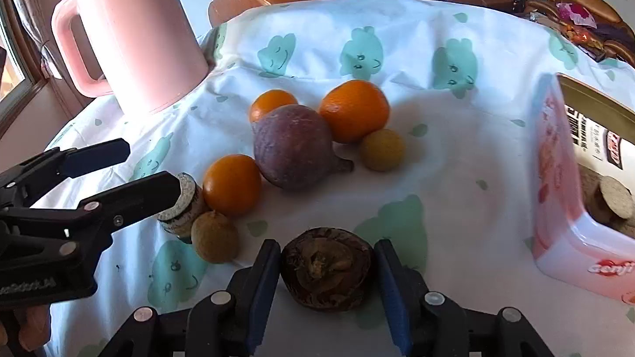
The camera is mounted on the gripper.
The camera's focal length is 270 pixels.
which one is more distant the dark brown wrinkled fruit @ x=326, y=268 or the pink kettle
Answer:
the pink kettle
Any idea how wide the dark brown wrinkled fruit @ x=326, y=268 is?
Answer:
0.036 m
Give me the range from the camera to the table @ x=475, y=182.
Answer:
0.143 m
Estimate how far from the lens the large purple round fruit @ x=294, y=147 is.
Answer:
0.133 m
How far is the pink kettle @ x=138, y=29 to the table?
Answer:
0.352 m
